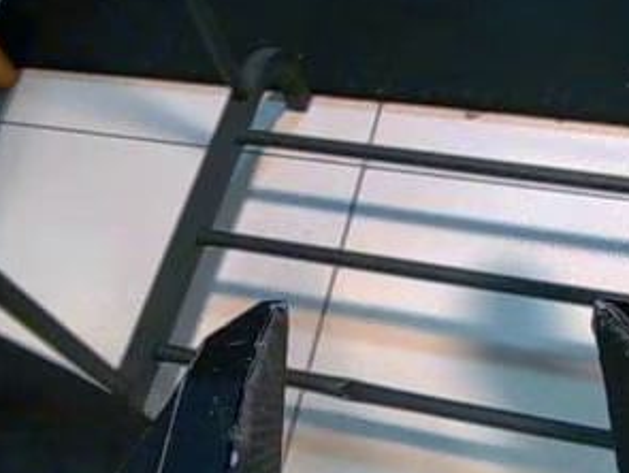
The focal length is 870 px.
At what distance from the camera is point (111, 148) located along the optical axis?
94.3 centimetres

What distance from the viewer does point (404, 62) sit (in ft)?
3.012

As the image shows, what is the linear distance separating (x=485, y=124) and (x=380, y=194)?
13.2 centimetres

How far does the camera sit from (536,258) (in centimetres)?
78.5

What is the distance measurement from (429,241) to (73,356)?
1.184 feet

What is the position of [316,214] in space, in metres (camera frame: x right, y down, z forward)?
(0.003, -0.023, 0.859)

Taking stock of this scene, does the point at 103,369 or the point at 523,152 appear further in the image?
the point at 523,152

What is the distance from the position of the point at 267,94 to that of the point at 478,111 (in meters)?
0.229

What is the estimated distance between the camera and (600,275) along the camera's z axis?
0.764 m

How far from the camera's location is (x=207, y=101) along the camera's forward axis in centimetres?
95.0

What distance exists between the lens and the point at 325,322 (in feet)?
2.649

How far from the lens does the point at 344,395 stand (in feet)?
2.161

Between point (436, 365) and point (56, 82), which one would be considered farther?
point (56, 82)

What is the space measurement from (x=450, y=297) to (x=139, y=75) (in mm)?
447

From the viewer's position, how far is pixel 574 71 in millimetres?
866

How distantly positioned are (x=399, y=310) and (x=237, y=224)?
19.1 centimetres

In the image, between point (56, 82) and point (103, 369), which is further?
point (56, 82)

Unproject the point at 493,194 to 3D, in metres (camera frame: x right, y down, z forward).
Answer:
(0.174, -0.041, 0.825)

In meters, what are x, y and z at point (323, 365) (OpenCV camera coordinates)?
(0.009, 0.117, 0.788)

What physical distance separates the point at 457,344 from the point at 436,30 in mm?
360

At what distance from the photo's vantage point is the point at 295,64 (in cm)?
88.1
